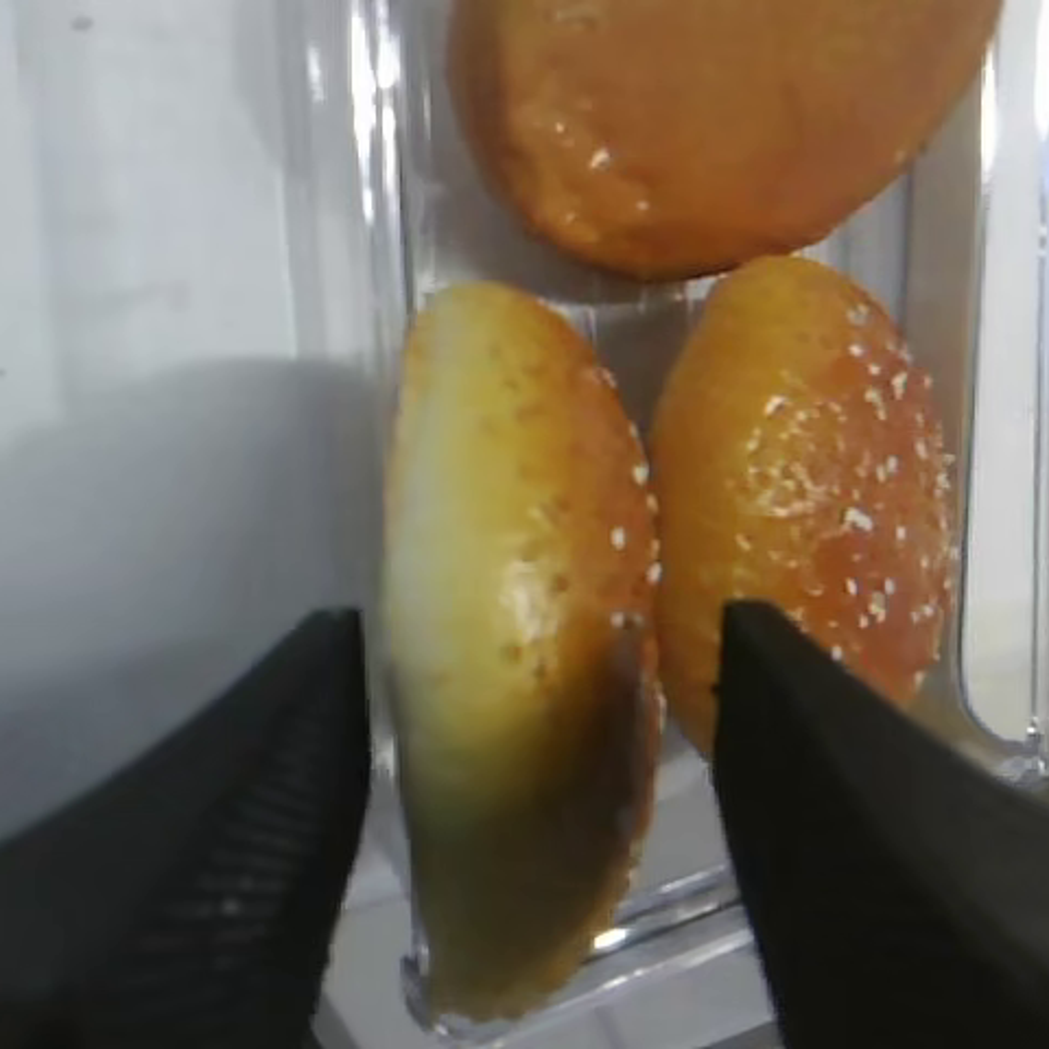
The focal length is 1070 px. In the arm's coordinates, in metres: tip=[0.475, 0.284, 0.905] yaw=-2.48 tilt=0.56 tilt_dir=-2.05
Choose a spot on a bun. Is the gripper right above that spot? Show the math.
Bun: pixel (669, 140)
Where the gripper would land: (543, 720)
Offset right in the picture ≈ 0.047 m
Offset up in the picture ≈ 0.071 m
Picture right, in the arm's axes = (cos(yaw), sin(yaw)) = (cos(-2.48), sin(-2.48)) = (-0.789, -0.614)
Picture up, in the arm's axes = (-sin(yaw), cos(yaw)) = (0.614, -0.789)
Move = offset right × picture right + offset up × picture up = 0.047 × (-0.789, -0.614) + 0.071 × (0.614, -0.789) = (0.007, -0.085) m
Goal = tip + move = (0.475, 0.284) + (0.007, -0.085) = (0.482, 0.199) m
Length of the move = √(0.007² + (-0.085)²) = 0.085 m
Lined up (within 0.02 m)? 0.085 ≥ 0.02, so no
